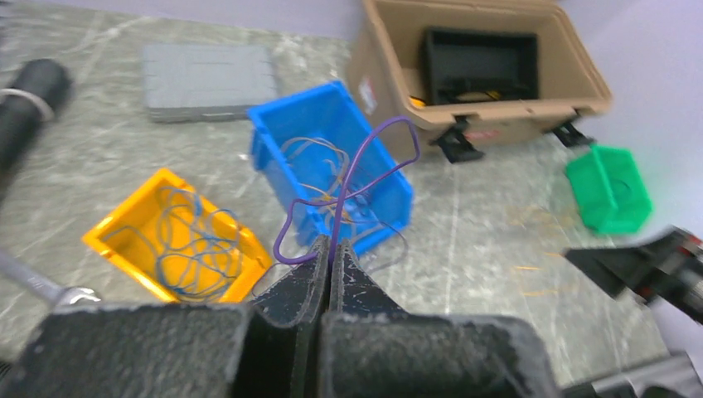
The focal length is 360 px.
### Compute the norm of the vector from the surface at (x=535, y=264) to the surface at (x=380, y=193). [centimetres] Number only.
35.1

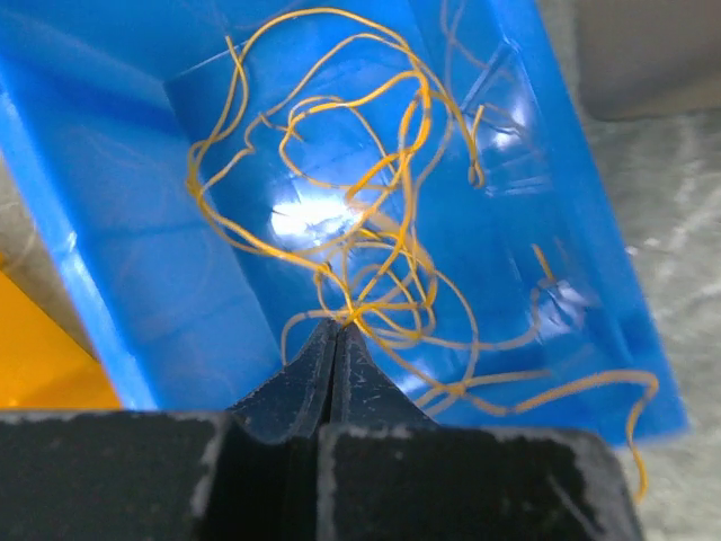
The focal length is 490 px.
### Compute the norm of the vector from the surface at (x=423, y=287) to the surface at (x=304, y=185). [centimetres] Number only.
7.7

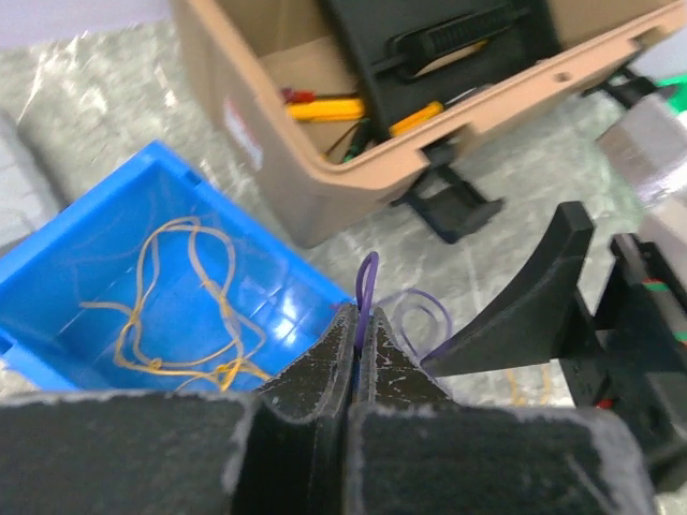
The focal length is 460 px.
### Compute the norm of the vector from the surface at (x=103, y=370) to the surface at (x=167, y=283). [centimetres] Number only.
8.0

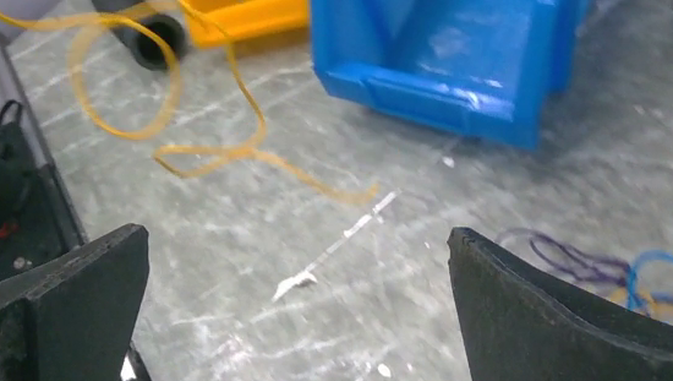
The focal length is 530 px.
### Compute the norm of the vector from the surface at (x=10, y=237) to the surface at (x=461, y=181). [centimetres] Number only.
39.3

